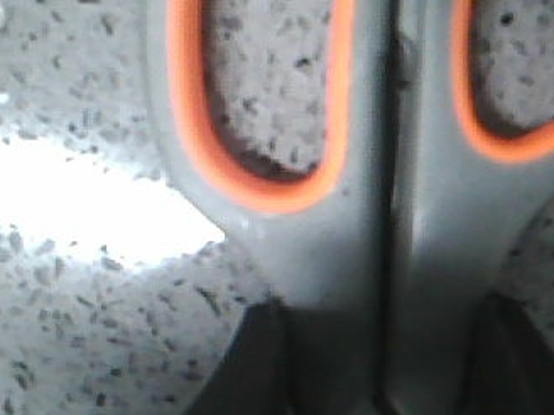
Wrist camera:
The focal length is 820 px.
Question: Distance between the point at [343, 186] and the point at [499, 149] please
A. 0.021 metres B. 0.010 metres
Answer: A

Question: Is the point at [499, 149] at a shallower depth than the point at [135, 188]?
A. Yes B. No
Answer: A

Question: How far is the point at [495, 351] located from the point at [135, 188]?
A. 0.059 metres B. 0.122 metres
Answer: A

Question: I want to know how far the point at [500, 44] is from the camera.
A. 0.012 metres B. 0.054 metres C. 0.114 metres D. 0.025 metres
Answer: C

